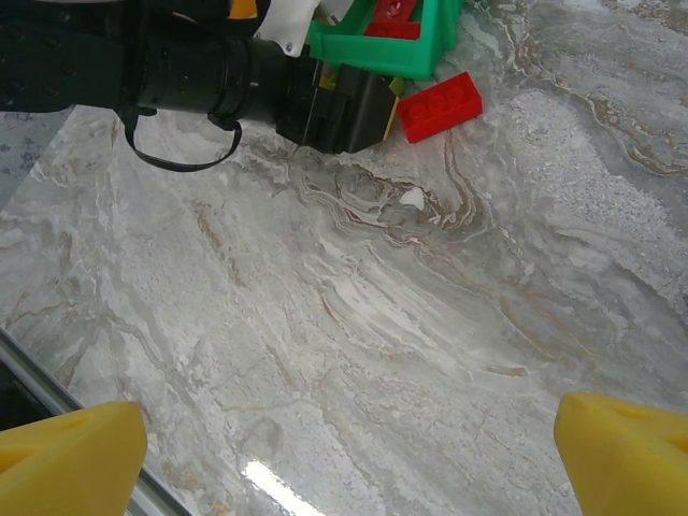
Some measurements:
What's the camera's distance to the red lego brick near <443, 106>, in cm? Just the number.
33.9
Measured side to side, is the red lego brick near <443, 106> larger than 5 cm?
No
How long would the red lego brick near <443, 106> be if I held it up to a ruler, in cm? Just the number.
6.5
